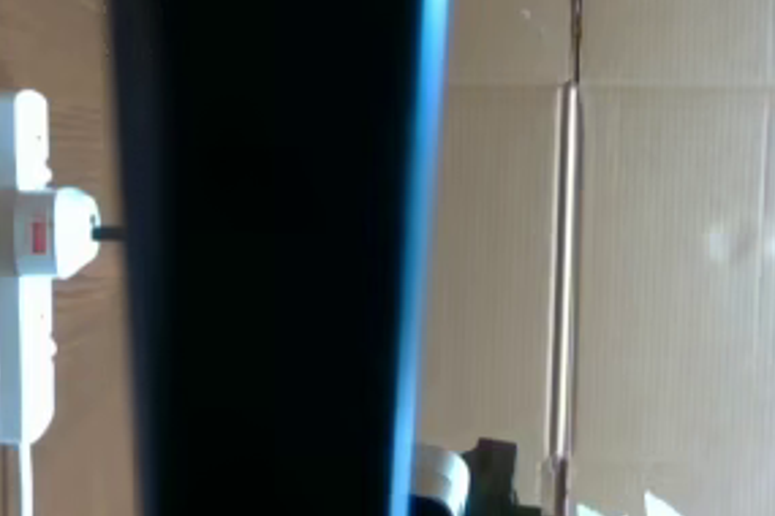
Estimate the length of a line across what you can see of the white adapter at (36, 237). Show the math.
Actual span ≈ 20.5 cm
Opposite edges: (36, 93), (36, 438)
Apparent span = 438 - 93 = 345 px
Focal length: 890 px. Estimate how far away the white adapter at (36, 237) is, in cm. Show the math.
Distance from the camera = focal length × actual span / apparent span = 890 × 20.5 / 345 = 52.9 cm
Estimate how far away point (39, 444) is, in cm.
59.4
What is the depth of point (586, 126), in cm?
88.1
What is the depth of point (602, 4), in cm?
87.0
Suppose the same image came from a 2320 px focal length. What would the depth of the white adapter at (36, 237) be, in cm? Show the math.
Distance from the camera = focal length × actual span / apparent span = 2320 × 20.5 / 345 = 137.9 cm
